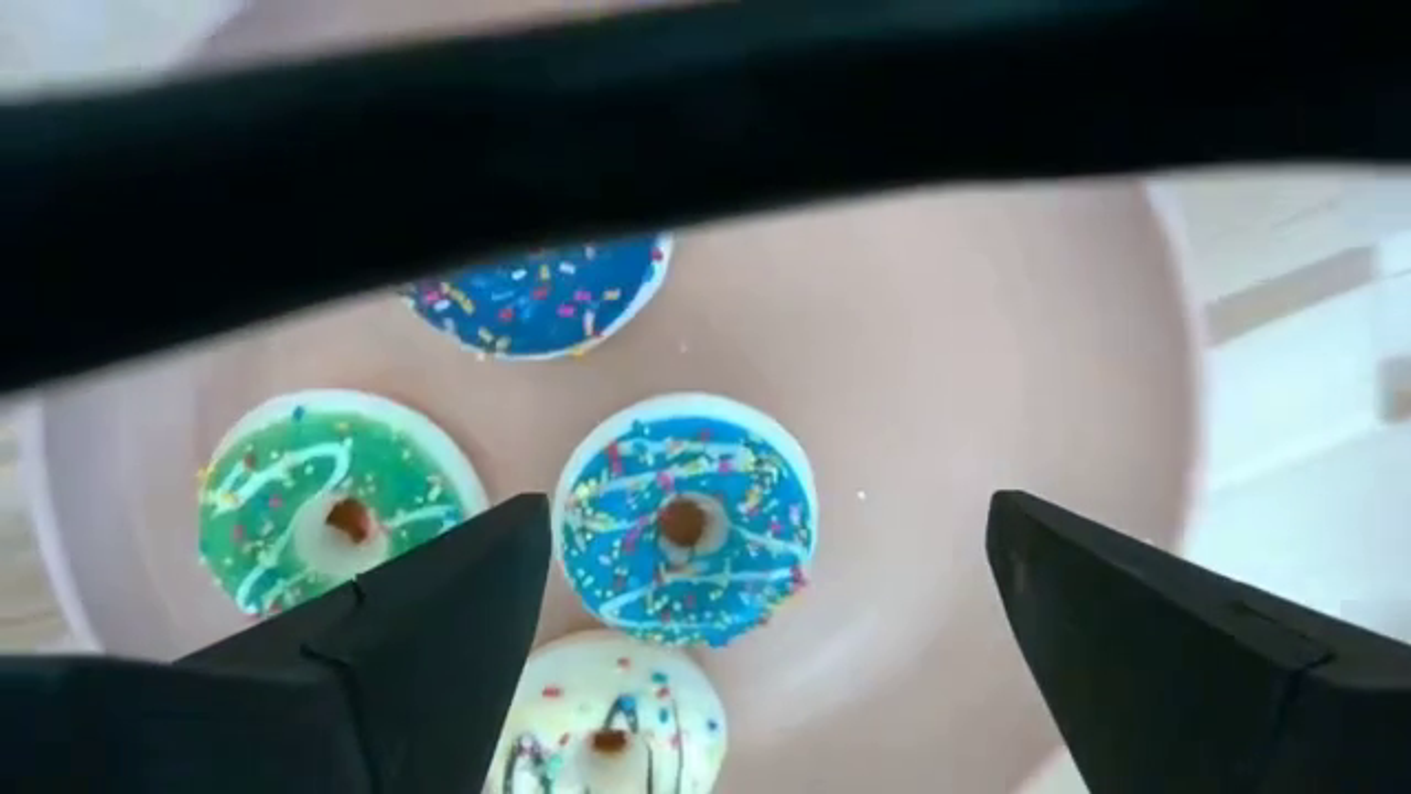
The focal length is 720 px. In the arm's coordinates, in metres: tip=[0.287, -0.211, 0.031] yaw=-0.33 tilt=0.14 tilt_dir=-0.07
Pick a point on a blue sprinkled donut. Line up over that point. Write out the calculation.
Blue sprinkled donut: pixel (693, 462)
Going straight down, the gripper lands at: (757, 485)
Offset right in the image: about -0.011 m
Offset up in the image: about 0.006 m
Image right, in the arm's axes = (cos(yaw), sin(yaw)) = (cos(-0.33), sin(-0.33)) = (0.946, -0.324)
Image up, in the arm's axes = (-sin(yaw), cos(yaw)) = (0.324, 0.946)
Move = offset right * image right + offset up * image up = -0.011 * (0.946, -0.324) + 0.006 * (0.324, 0.946) = (-0.008, 0.009) m
New position = tip + move = (0.287, -0.211) + (-0.008, 0.009) = (0.279, -0.202) m
Length of the move = sqrt((-0.008)^2 + 0.009^2) = 0.012 m
Lined up to begin with (within 0.02 m)? 0.012 < 0.02, so yes
